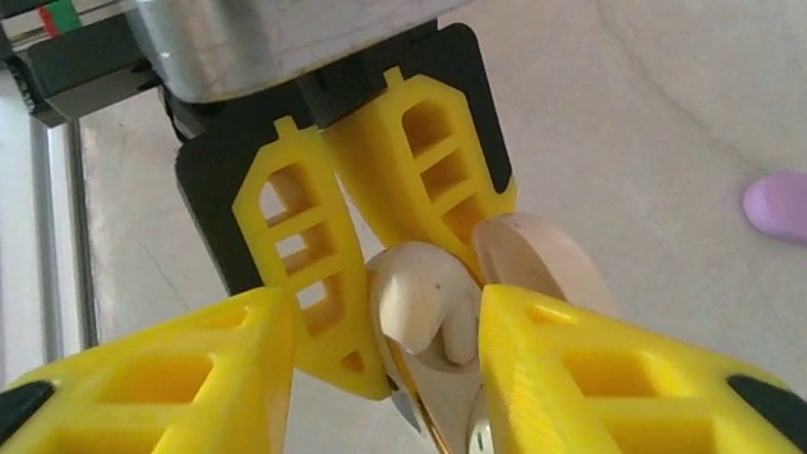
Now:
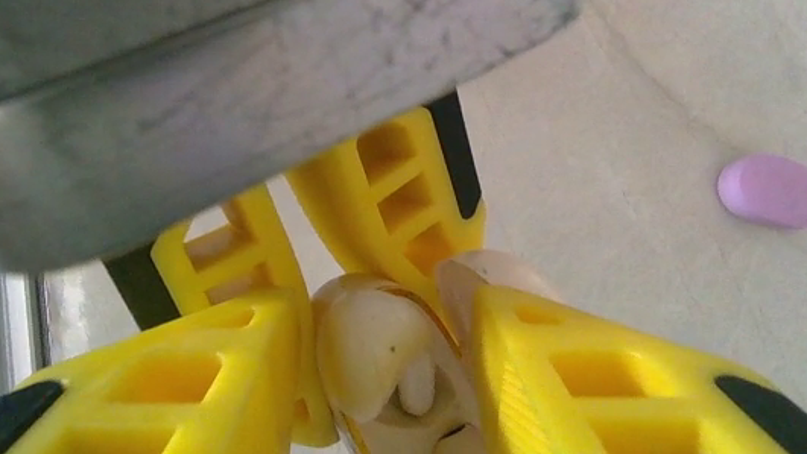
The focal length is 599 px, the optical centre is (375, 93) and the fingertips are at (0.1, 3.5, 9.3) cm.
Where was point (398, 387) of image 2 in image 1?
[443, 328]
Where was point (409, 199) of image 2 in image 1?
[448, 177]
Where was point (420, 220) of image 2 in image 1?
[458, 191]
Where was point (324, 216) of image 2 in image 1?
[371, 198]
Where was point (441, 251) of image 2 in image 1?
[477, 218]
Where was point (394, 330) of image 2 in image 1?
[439, 271]
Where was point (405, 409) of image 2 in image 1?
[448, 357]
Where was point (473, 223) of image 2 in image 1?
[505, 197]
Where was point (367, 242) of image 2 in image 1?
[411, 207]
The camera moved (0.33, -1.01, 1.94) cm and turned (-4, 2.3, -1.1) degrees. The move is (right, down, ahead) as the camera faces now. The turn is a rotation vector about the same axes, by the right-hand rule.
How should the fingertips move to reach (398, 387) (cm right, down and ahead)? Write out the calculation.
Match in image 1: (443, 328)
Lens distortion: small
With the camera's turn undone = (443, 328) rotated by (4, -2.3, 1.1) degrees = (413, 281)
Disparity in y = 281 - 387 = -106 px
Pixels from centre = 281 - 93 = 188 px
Depth = (focal length × move down - pixels from centre × move ahead) / disparity = (599 × (-1.01) - 188 × 1.94) / (-106) = (-604.99 - 364.72) / (-106) = -969.71 / (-106) = 9.1 cm
Right of the camera = (x - centre x) × depth / focal length = (398 - 375) × 9.1 / 599 = 0.3 cm
Down from the camera = (y - centre y) × depth / focal length = (387 - 93) × 9.1 / 599 = 4.5 cm
From the fingertips = (right, down, depth) - fingertips = (0.3, 4.5, 9.1) - (0.1, 3.5, 9.3) = (0.2, 1.0, -0.2) cm
Between the fingers? yes
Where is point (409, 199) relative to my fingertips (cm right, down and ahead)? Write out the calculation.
Match in image 1: (448, 177)
Lens distortion: small
With the camera's turn undone = (448, 177) rotated by (4, -2.3, 1.1) degrees = (422, 136)
Disparity in y = 136 - 199 = -63 px
Pixels from centre = 136 - 93 = 43 px
Depth = (focal length × move down - pixels from centre × move ahead) / disparity = (599 × (-1.01) - 43 × 1.94) / (-63) = (-604.99 - 83.42) / (-63) = -688.41 / (-63) = 10.9 cm
Right of the camera = (x - centre x) × depth / focal length = (409 - 375) × 10.9 / 599 = 0.6 cm
Down from the camera = (y - centre y) × depth / focal length = (199 - 93) × 10.9 / 599 = 1.9 cm
From the fingertips = (right, down, depth) - fingertips = (0.6, 1.9, 10.9) - (0.1, 3.5, 9.3) = (0.5, -1.6, 1.6) cm
Between the fingers? no
